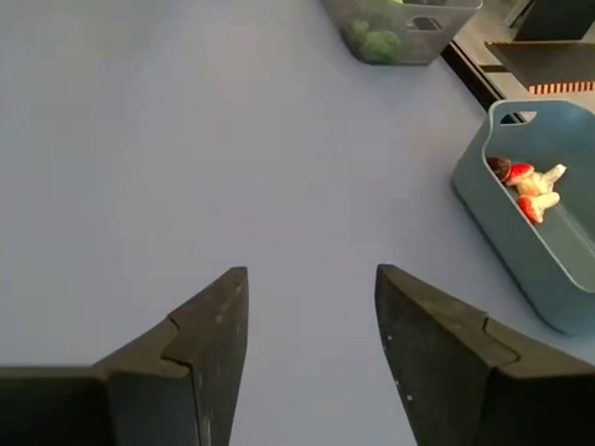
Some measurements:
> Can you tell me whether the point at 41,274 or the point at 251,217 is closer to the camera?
The point at 41,274
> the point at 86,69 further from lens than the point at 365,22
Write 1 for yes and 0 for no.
0
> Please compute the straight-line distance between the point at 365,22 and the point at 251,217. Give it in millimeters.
290 millimetres
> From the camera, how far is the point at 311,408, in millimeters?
249 millimetres
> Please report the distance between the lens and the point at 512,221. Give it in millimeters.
344 millimetres
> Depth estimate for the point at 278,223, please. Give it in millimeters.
318 millimetres
